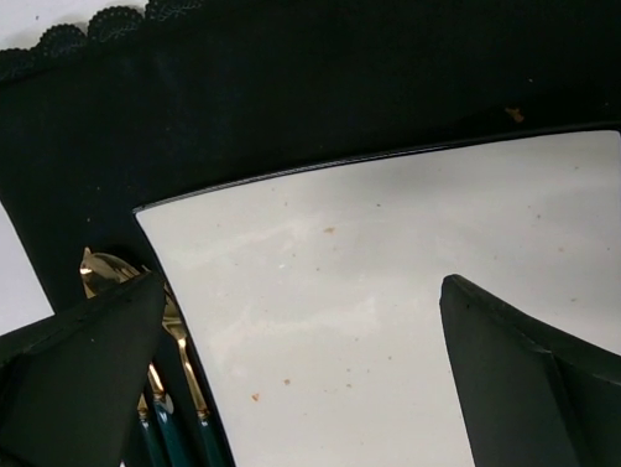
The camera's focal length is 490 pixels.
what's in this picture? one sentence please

a white, straight-sided plate with a few crumbs on it sits on a black cloth next to some gold cutlery with dark teal handles, with two dark gripper fingers in view.

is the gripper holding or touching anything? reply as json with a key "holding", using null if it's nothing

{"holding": null}

Which has more distance from the camera: the spot at pixel <596, 275> or the white square plate near <407, 301>?

The white square plate near <407, 301>

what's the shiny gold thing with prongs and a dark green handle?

it's a fork.

Tell me the distance between the camera and the spot at pixel <184, 96>. (in cm) A rough figure will do.

23 cm

depth from camera for the spot at pixel <81, 463>
(in cm) A rough figure will do.

10 cm

